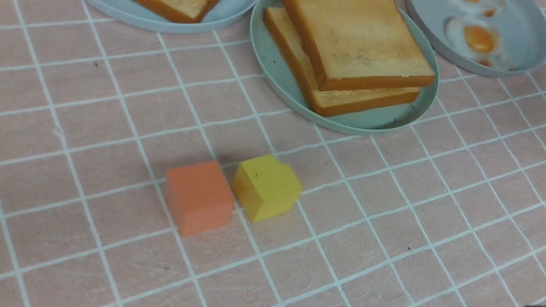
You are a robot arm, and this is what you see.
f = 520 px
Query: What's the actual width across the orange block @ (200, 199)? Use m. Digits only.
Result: 0.045
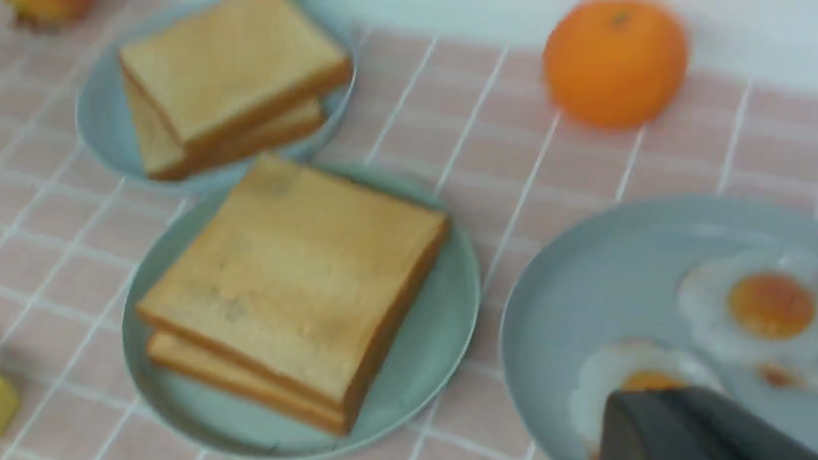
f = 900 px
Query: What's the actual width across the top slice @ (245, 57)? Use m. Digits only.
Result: 0.115
